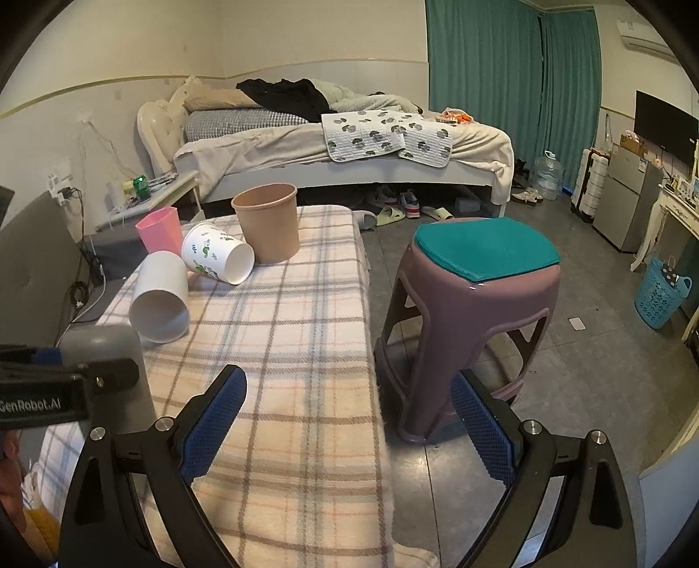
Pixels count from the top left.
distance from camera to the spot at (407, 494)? about 0.511 metres
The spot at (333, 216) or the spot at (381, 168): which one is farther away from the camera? the spot at (381, 168)
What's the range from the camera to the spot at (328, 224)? about 0.424 metres
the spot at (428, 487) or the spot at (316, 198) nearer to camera the spot at (428, 487)
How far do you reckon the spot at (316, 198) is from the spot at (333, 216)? about 1.251 metres
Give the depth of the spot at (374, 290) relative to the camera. about 1.088 metres
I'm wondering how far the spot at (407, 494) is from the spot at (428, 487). about 0.055 metres
